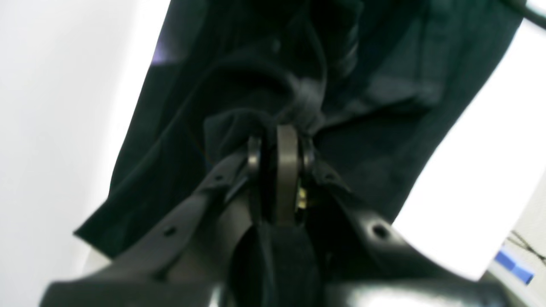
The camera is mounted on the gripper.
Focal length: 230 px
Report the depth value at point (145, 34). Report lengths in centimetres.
Approximately 20.2 cm.
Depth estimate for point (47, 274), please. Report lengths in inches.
Approximately 9.8 in.
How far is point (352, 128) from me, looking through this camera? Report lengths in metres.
Approximately 0.177 m.
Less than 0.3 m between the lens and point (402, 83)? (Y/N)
Y.
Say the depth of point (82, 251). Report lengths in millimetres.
Approximately 237 mm.
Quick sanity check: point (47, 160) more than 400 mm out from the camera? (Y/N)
N.
